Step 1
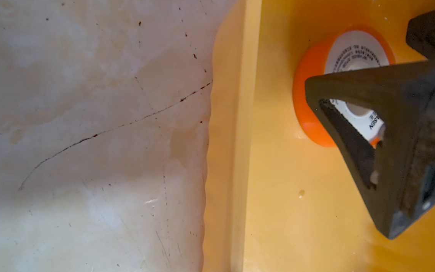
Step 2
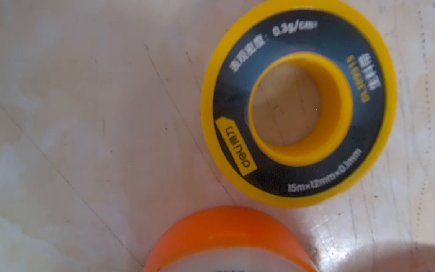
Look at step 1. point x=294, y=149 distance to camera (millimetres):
175
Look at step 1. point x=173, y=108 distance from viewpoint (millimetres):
142
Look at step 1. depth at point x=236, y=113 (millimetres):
89
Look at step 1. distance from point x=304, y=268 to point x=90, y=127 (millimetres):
163
